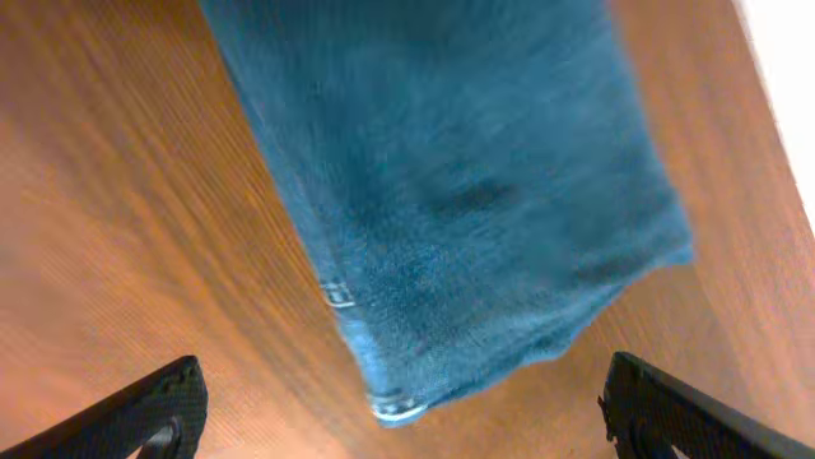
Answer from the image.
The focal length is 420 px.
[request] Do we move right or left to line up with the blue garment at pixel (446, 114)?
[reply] Right.
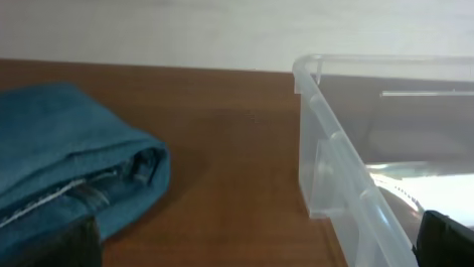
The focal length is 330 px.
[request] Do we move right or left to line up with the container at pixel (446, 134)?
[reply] Right.
